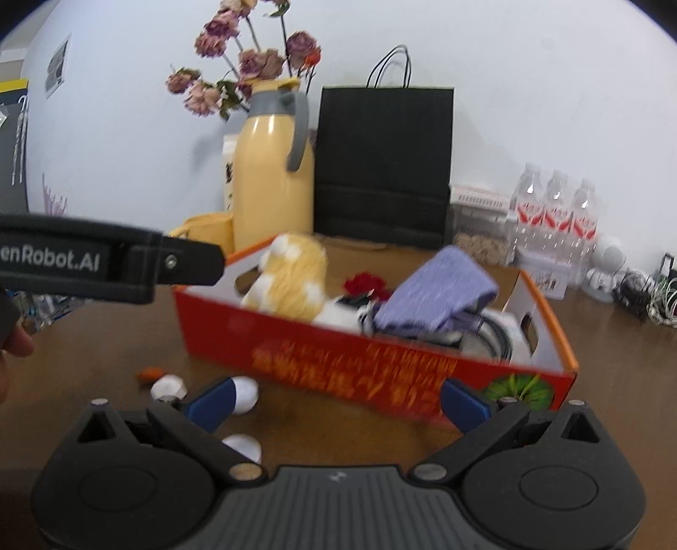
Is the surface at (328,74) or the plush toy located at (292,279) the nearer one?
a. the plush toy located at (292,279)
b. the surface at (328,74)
a. the plush toy located at (292,279)

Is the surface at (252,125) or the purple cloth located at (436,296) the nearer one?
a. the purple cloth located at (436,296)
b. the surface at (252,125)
a. the purple cloth located at (436,296)

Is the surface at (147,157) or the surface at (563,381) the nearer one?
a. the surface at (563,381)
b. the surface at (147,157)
a. the surface at (563,381)

